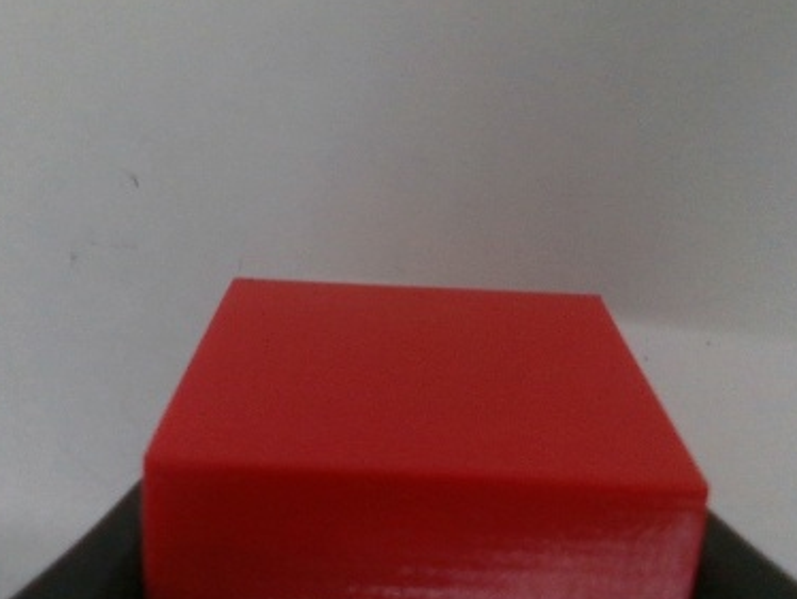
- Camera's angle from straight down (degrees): 16
